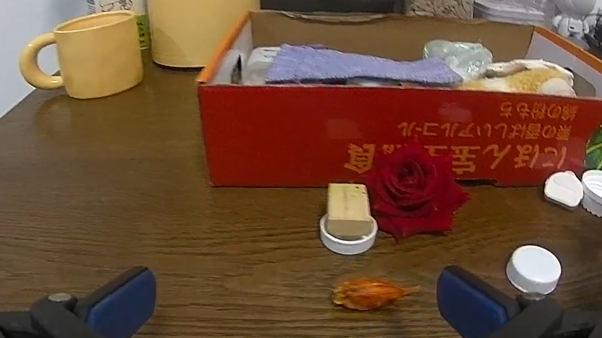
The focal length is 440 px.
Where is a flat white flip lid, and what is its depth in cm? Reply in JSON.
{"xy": [563, 191], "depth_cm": 25.4}
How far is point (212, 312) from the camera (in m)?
0.194
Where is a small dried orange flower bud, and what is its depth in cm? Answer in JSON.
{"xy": [371, 292], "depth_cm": 19.0}
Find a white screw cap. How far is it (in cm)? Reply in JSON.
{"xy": [534, 269], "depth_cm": 19.7}
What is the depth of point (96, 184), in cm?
28.9
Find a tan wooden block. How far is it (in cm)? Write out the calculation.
Pixel: (347, 209)
Endpoints: (327, 211), (370, 211)
Size in pixels = 370 − 327 = 43 px
Physical size ≈ 2.2 cm
Depth = focal length × physical size ÷ size in pixels = 440 × 2.2 ÷ 43 = 22.5 cm
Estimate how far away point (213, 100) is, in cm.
24.9
